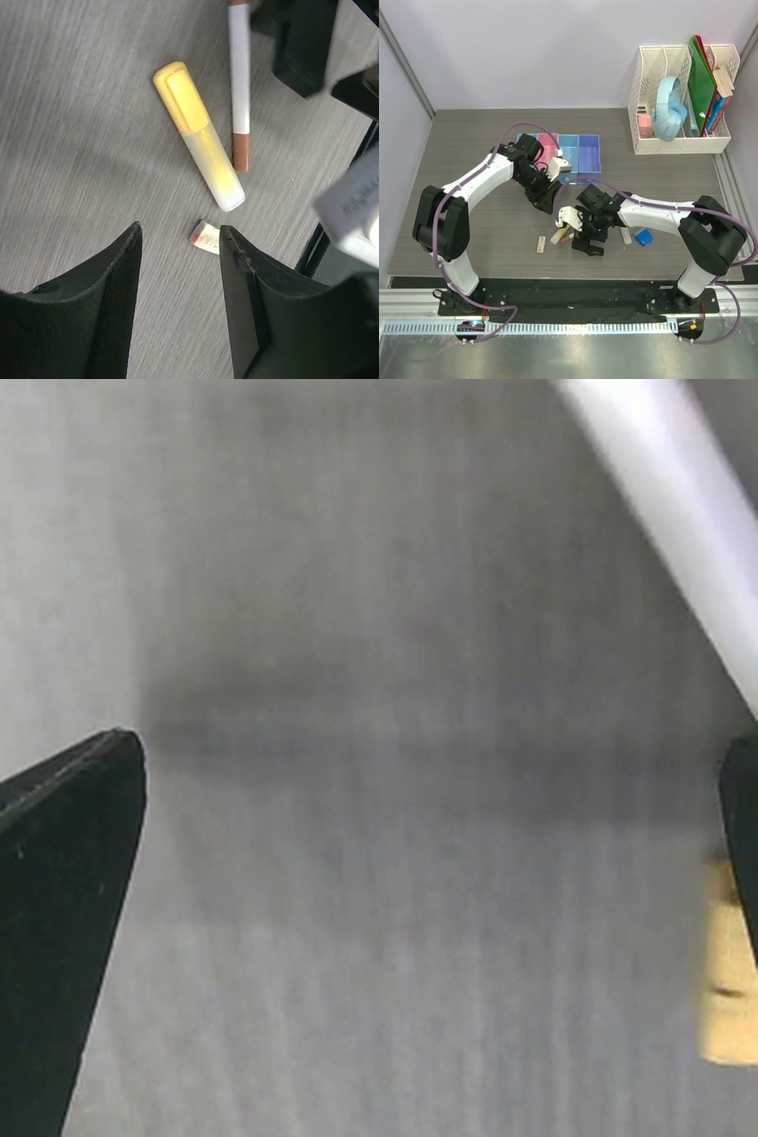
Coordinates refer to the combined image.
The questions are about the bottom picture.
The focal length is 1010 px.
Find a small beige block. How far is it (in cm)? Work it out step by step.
Location: (727, 989)
Endpoints: (703, 881), (741, 1065)
Size in pixels = √((741 − 703)² + (1065 − 881)²) = 188 px
Actual size ≈ 2.9 cm
Depth = focal length × actual size ÷ size in pixels = 1010 × 2.9 ÷ 188 = 15.6 cm
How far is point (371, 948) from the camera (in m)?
0.171
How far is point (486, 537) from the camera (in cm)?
13.8
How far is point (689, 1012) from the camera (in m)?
0.172
